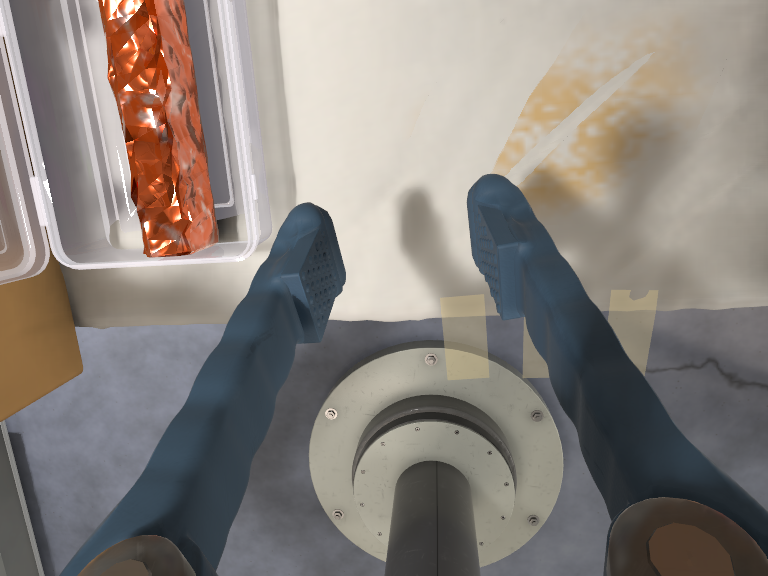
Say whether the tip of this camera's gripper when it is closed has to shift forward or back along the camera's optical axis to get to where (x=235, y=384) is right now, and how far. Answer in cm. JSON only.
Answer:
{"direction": "back", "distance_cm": 6.4}

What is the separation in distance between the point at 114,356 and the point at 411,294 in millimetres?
1085

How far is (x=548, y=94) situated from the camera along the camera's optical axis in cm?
25.4

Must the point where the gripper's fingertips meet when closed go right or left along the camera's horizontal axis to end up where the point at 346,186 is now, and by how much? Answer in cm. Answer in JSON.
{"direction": "left", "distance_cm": 2.7}

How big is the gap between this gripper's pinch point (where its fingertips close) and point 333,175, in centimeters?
11.2

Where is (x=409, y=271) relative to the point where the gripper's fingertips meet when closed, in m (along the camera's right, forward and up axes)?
(0.007, 0.104, -0.009)

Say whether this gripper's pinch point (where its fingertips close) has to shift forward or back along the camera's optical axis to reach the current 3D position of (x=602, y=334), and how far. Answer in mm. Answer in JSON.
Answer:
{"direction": "back", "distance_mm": 73}

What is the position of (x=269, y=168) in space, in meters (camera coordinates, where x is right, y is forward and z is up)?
(-0.061, 0.277, 0.064)

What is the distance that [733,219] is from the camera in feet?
0.855

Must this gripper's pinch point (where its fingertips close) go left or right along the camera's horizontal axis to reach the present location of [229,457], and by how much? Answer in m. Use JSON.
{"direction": "left", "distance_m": 0.038}

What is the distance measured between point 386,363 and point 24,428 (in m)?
0.898

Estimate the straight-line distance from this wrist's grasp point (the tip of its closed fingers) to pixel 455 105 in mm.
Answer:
115

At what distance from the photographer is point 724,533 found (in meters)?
0.065

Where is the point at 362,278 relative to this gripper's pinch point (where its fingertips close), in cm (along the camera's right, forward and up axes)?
(-1.8, 10.9, -1.3)

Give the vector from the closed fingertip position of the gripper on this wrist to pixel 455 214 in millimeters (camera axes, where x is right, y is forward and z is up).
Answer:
(31, 96, 21)

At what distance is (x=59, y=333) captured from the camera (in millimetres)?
296

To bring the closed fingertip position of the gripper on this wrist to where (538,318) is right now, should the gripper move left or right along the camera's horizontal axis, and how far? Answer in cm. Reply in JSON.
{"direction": "right", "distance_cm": 3.0}

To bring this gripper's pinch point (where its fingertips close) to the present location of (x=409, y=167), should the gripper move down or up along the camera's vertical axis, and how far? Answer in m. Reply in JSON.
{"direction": "up", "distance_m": 0.044}

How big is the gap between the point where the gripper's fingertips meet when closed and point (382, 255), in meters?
0.106
